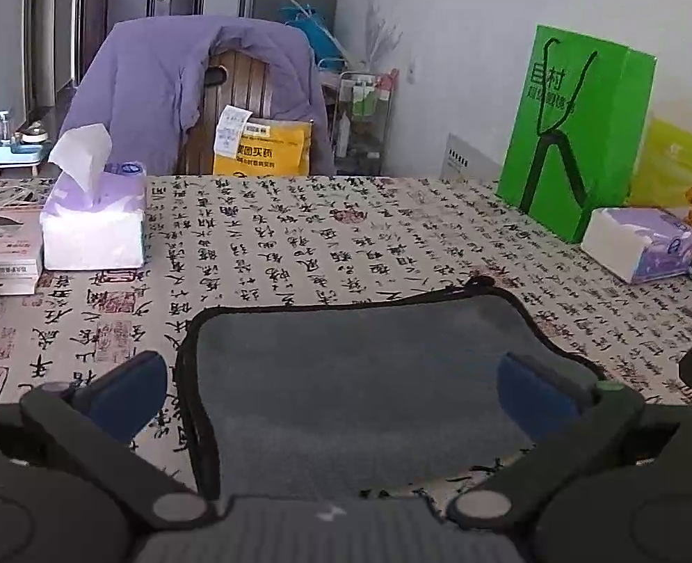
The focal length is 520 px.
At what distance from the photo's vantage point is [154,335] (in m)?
0.404

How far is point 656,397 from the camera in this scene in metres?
0.403

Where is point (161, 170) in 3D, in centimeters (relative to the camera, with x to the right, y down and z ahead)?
(-38.5, -22.6, 101.7)

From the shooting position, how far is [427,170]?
1901mm

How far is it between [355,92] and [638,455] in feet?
6.899

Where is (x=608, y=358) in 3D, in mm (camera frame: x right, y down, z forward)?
(250, 79, 450)

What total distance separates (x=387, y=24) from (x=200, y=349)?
86.94 inches

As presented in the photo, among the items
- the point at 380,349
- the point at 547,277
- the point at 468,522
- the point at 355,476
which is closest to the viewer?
the point at 468,522

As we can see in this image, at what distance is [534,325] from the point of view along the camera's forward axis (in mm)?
446

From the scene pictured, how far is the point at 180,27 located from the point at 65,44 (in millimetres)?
3644

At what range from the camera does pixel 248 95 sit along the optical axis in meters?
1.050

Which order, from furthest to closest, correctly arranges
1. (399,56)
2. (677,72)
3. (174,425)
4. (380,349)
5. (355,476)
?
(399,56) > (677,72) > (380,349) > (174,425) > (355,476)

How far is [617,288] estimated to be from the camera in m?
0.573

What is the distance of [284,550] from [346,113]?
218.1 centimetres

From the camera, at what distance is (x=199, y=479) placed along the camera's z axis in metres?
0.291

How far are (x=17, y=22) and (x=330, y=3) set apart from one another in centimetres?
202.8

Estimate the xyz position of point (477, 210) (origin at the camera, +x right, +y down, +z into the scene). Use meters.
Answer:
(0.187, -0.099, 0.720)

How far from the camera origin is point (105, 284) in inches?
17.73

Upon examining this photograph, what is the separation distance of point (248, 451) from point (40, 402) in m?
0.212

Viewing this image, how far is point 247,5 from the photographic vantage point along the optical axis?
9.083 feet

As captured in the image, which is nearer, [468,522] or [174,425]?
[468,522]

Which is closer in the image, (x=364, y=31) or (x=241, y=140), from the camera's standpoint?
(x=241, y=140)
